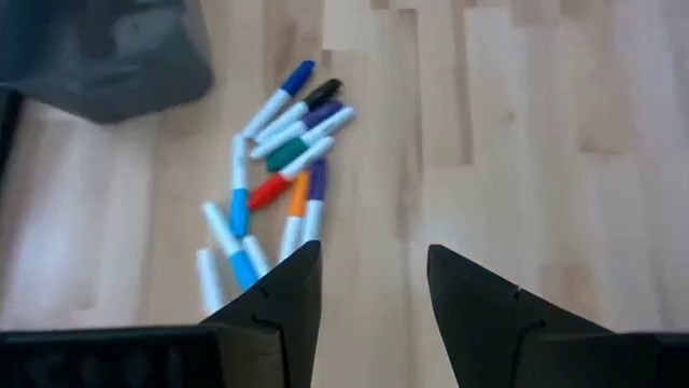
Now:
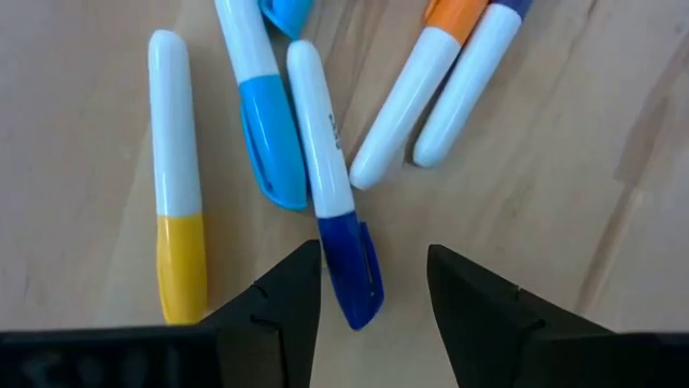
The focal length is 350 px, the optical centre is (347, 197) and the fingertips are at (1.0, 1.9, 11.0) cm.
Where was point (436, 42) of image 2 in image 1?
[293, 220]
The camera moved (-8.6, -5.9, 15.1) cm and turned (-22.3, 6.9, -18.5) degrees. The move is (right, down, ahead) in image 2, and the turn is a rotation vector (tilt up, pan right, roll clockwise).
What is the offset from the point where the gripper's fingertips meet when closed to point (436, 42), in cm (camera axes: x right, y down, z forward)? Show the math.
Match in image 1: (293, 220)
Lens distortion: small
Corrected for the turn = (293, 220) rotated by (22.3, -6.9, 18.5) degrees = (263, 53)
Parallax in x = 263 - 436 = -173 px
Pixels from centre = 263 - 347 = -84 px
Depth = (focal length × move right - pixels from centre × move ahead) / parallax = (350 × (-8.6) - (-84) × 15.1) / (-173) = (-3010 - (-1268.4)) / (-173) = -1741.6 / (-173) = 10.1 cm
Right of the camera = (x - centre x) × depth / focal length = (436 - 347) × 10.1 / 350 = 2.6 cm
Down from the camera = (y - centre y) × depth / focal length = (42 - 197) × 10.1 / 350 = -4.5 cm
From the fingertips = (right, down, depth) - fingertips = (2.6, -4.5, 10.1) - (1.0, 1.9, 11.0) = (1.6, -6.4, -0.9) cm
Is that point where the fingertips would close? no
